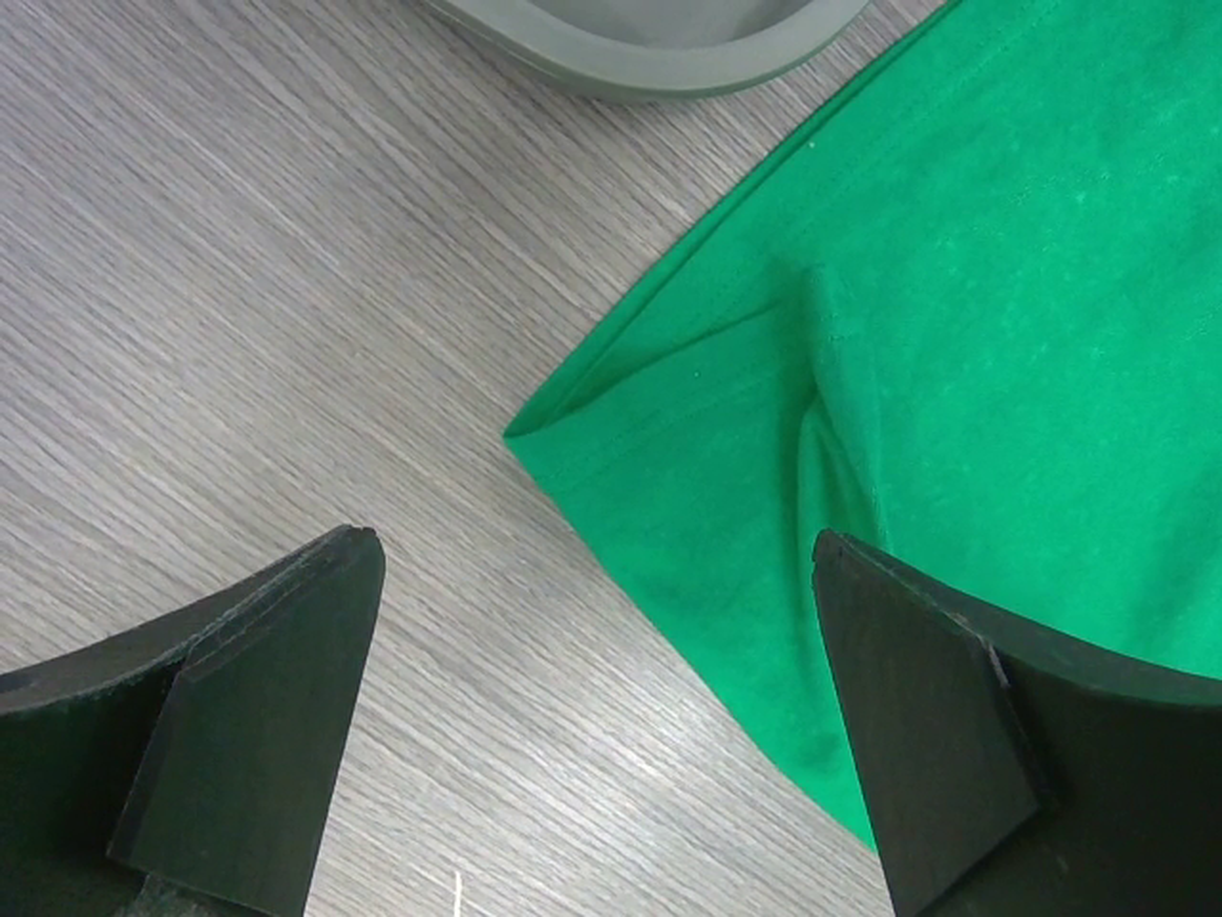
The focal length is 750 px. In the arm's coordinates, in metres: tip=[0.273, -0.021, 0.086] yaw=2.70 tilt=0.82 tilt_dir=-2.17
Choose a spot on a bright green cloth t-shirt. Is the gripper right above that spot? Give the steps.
Bright green cloth t-shirt: pixel (936, 342)
Going straight down, the gripper lands at: (557, 508)
Gap right in the image ≈ 0.118 m
Gap up in the image ≈ 0.050 m
Image right, in the arm's axes = (cos(yaw), sin(yaw)) = (cos(2.70), sin(2.70)) = (-0.904, 0.427)
Image up, in the arm's axes = (-sin(yaw), cos(yaw)) = (-0.427, -0.904)
Move = gap right × image right + gap up × image up = 0.118 × (-0.904, 0.427) + 0.050 × (-0.427, -0.904) = (-0.128, 0.005) m
New position = tip + move = (0.273, -0.021) + (-0.128, 0.005) = (0.145, -0.016) m
Length of the move = √((-0.128)² + 0.005²) = 0.128 m
Lined up (within 0.02 m)? 0.128 ≥ 0.02, so no
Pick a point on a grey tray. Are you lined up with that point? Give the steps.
Grey tray: pixel (613, 48)
Going straight down, the gripper lands at: (557, 508)
Gap right in the image ≈ 0.004 m
Gap up in the image ≈ 0.101 m
Image right, in the arm's axes = (cos(yaw), sin(yaw)) = (cos(2.70), sin(2.70)) = (-0.904, 0.427)
Image up, in the arm's axes = (-sin(yaw), cos(yaw)) = (-0.427, -0.904)
Move = gap right × image right + gap up × image up = 0.004 × (-0.904, 0.427) + 0.101 × (-0.427, -0.904) = (-0.047, -0.090) m
New position = tip + move = (0.273, -0.021) + (-0.047, -0.090) = (0.226, -0.111) m
Length of the move = √((-0.047)² + (-0.090)²) = 0.102 m
Lined up (within 0.02 m)? 0.102 ≥ 0.02, so no
